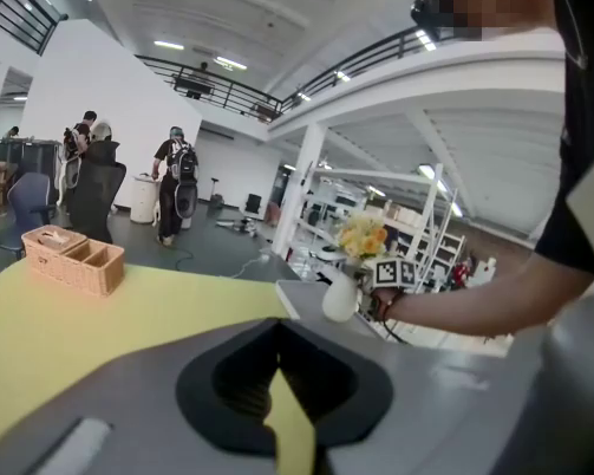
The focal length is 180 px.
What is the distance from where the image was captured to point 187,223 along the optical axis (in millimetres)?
2878

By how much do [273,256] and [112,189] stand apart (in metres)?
2.445

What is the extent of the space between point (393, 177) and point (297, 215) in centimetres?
176.3

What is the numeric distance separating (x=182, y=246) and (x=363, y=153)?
4.243m

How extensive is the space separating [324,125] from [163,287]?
314.8 cm

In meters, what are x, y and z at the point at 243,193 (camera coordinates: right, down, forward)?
(-1.817, -1.541, 5.836)

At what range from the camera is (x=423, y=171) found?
9.187 ft

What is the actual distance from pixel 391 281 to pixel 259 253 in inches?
106.93

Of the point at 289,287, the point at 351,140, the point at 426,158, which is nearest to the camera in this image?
the point at 289,287

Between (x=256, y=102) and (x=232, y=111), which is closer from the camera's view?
(x=232, y=111)

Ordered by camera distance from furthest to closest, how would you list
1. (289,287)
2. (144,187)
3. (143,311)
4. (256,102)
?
1. (256,102)
2. (144,187)
3. (289,287)
4. (143,311)

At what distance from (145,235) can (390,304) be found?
9.556 ft

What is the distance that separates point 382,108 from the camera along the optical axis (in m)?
1.694

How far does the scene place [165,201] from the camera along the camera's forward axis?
6.250ft

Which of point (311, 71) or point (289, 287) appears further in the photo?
point (311, 71)

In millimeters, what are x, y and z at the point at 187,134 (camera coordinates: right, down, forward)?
(-1915, -1859, 2522)

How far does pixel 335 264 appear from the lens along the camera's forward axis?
7.477 ft

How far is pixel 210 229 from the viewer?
10.612 feet

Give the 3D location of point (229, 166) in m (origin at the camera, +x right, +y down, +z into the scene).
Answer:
(-2.158, -2.346, 5.269)

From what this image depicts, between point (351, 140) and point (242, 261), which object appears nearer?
point (242, 261)

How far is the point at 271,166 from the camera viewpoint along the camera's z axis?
5.898 metres

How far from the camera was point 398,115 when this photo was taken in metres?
2.130

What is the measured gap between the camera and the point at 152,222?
2476mm
